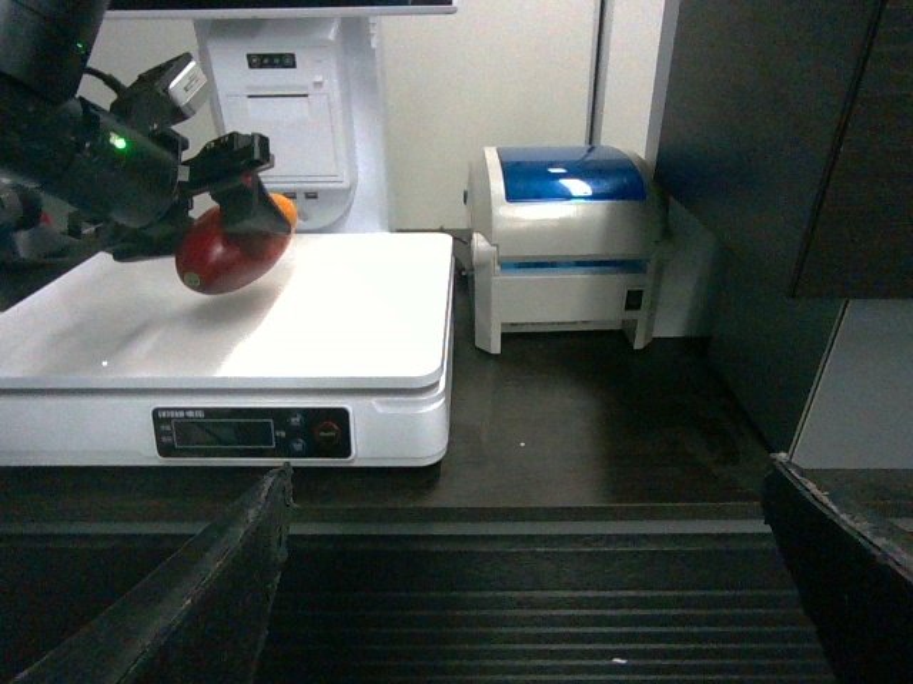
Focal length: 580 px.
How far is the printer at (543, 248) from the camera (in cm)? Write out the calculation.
Physical size ≈ 16.7 cm
Opposite edges: (472, 250), (660, 247)
Apparent size = √((660 − 472)² + (250 − 247)²) = 188 px
Depth = focal length × physical size / apparent size = 580 × 16.7 / 188 = 51.5 cm
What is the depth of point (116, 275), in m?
0.52
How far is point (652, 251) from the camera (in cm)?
51.3
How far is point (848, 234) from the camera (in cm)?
27.0
